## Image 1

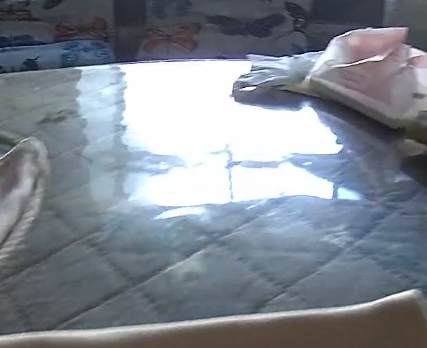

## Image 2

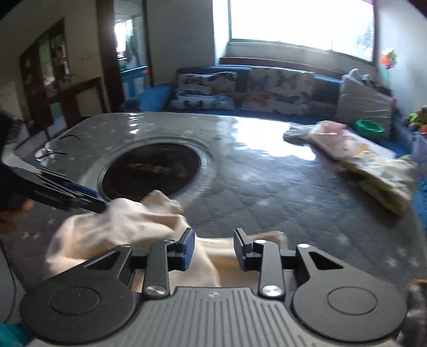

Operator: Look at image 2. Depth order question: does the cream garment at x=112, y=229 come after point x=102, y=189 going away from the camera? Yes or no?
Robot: no
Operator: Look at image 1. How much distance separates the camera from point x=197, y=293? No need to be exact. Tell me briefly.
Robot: The camera is 22 centimeters from point x=197, y=293.
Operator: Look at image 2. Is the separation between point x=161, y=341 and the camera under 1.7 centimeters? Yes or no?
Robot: no
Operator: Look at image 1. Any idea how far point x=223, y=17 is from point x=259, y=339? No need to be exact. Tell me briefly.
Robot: Estimated: 165 centimeters.
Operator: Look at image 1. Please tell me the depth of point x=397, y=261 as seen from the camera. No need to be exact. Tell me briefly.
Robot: I'd estimate 25 centimeters.
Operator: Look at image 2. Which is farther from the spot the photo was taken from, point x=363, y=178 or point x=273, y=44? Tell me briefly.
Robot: Point x=273, y=44, I'd say.
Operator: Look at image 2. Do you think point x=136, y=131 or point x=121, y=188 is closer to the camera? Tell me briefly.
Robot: Point x=121, y=188, it seems.
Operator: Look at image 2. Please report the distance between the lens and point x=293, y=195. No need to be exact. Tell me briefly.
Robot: 32 centimeters.
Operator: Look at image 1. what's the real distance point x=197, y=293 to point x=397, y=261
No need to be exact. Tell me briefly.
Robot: 11 centimeters
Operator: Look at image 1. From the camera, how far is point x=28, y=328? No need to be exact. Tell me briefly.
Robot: 20 centimeters from the camera.
